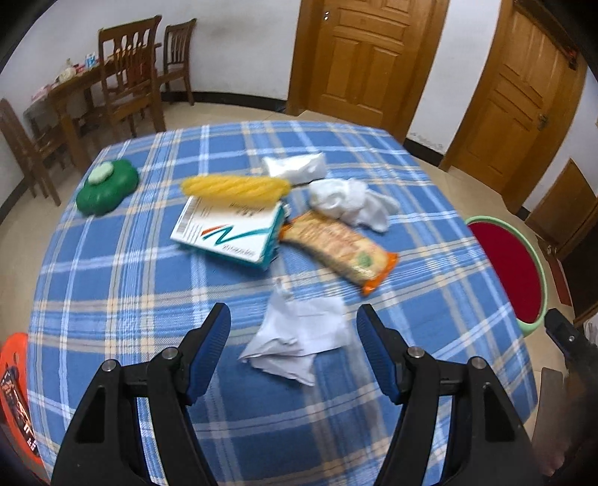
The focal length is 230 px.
Work out how far point <279, 348> is from the camera's viewpoint. Approx. 0.123 m.
Which one is farther, camera-wise: the blue plaid tablecloth @ <112, 284> or the green flower-shaped container @ <107, 187>? The green flower-shaped container.
What's the camera depth reading for the orange snack wrapper @ <338, 251>? Approx. 0.180 m.
Can you tell if the white crumpled tissue @ <351, 204> is more than 0.3 m away from the camera? Return a boolean. False
Depth of point <206, 421> from the viewer? Approx. 0.111 m.
